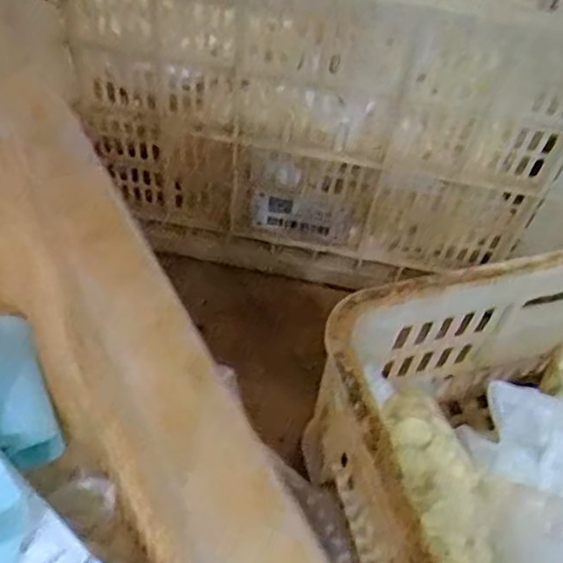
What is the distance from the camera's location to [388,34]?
1.360 feet

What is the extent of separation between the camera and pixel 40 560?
0.359 metres

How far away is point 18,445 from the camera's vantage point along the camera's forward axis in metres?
0.391

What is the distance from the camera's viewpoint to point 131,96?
0.505 metres

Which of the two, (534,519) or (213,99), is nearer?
(534,519)

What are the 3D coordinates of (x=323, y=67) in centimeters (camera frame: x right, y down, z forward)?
(2.9, -14.8, 44.6)

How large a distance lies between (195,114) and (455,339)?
260mm

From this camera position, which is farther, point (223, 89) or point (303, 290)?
point (303, 290)

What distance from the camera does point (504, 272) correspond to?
17.01 inches

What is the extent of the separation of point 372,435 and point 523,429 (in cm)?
15.6

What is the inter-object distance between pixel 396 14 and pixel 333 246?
0.241 meters

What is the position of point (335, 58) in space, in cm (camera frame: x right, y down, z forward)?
(3.6, -15.2, 43.6)

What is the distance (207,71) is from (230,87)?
0.80 inches

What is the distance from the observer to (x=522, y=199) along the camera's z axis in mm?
513

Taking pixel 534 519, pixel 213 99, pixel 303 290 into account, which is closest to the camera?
pixel 534 519

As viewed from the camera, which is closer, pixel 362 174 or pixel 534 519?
pixel 534 519

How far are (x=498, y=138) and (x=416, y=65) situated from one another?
3.60 inches

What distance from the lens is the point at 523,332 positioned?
52.7 centimetres

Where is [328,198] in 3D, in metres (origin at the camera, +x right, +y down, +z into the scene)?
(0.040, -0.072, 0.555)

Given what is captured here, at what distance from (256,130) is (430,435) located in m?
0.262

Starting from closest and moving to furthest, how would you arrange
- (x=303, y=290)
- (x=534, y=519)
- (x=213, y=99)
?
(x=534, y=519)
(x=213, y=99)
(x=303, y=290)

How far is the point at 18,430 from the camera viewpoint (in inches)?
15.29

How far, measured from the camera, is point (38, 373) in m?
0.392
